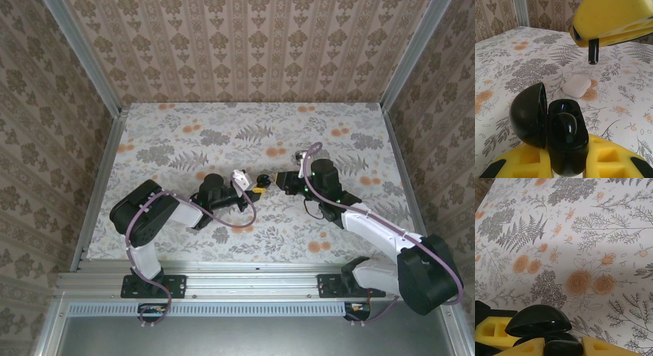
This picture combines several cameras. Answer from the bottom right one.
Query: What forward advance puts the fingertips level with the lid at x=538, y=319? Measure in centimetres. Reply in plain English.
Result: Along the gripper's pointing direction, the lid at x=538, y=319 lies ahead of the fingertips by 3.9 cm.
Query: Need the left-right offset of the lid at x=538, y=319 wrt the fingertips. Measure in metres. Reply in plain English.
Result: The side offset from the fingertips to the lid at x=538, y=319 works out to 0.016 m to the left.
